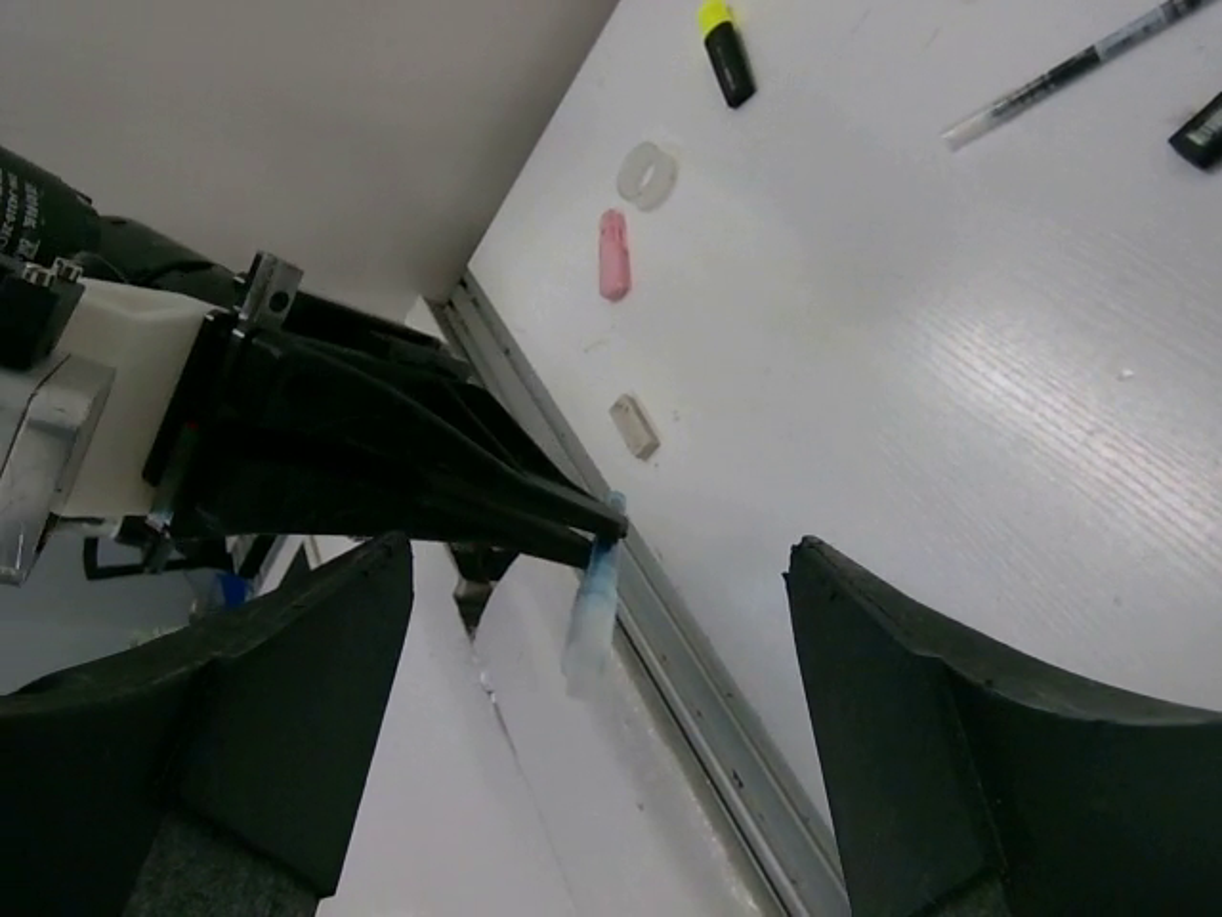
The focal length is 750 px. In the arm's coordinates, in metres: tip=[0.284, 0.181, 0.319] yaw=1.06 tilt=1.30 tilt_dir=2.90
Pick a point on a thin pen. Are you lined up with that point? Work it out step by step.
Thin pen: at (1068, 75)
Spot straight below the gripper: (1059, 640)
Gap right in the image ≈ 0.057 m
Gap up in the image ≈ 0.293 m
Image right, in the arm's axes = (cos(yaw), sin(yaw)) = (cos(1.06), sin(1.06)) = (0.489, 0.872)
Image up, in the arm's axes = (-sin(yaw), cos(yaw)) = (-0.872, 0.489)
Move = gap right × image right + gap up × image up = 0.057 × (0.489, 0.872) + 0.293 × (-0.872, 0.489) = (-0.228, 0.193) m
Target = tip + move = (0.284, 0.181) + (-0.228, 0.193) = (0.056, 0.374) m
Length of the move = √((-0.228)² + 0.193²) = 0.299 m
Lined up (within 0.02 m)? 0.299 ≥ 0.02, so no
